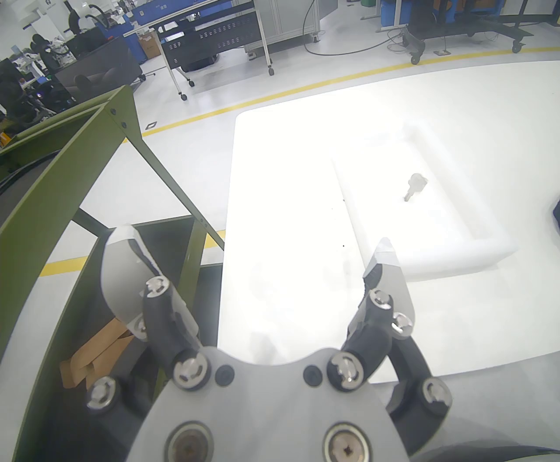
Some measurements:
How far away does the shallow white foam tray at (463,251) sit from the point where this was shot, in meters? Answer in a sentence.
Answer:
From the viewpoint of this photo, the shallow white foam tray at (463,251) is 0.231 m away.
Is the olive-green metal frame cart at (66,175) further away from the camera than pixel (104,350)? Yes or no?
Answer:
no
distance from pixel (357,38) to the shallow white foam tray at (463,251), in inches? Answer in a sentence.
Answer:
Taking depth into account, pixel (357,38) and the shallow white foam tray at (463,251) are 132.5 in apart.
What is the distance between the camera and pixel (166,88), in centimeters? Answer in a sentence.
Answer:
Relative to the camera, pixel (166,88) sits at a depth of 303.6 cm.
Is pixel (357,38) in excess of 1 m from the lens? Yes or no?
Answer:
yes
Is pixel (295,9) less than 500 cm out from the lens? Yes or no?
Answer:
yes
